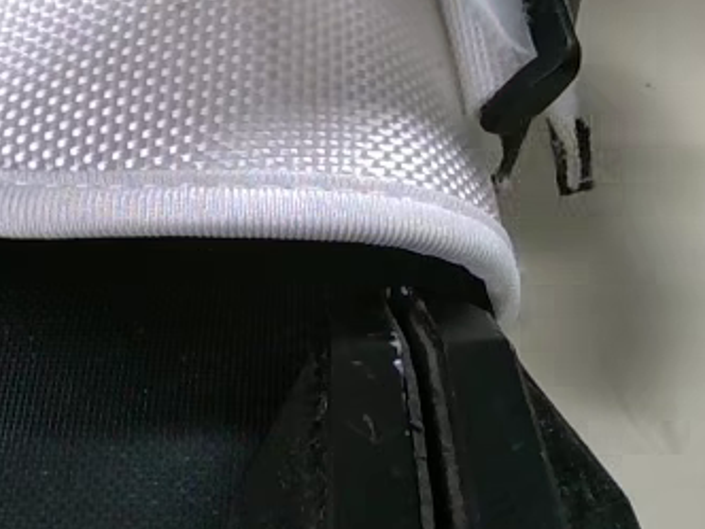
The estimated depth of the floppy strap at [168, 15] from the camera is 3 inches.
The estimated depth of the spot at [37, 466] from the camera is 4 inches.
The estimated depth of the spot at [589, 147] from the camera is 6 inches.
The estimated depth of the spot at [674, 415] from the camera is 5 inches.
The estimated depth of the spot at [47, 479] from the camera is 3 inches.
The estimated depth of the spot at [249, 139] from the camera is 3 inches.
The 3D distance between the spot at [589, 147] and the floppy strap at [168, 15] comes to 4 inches.
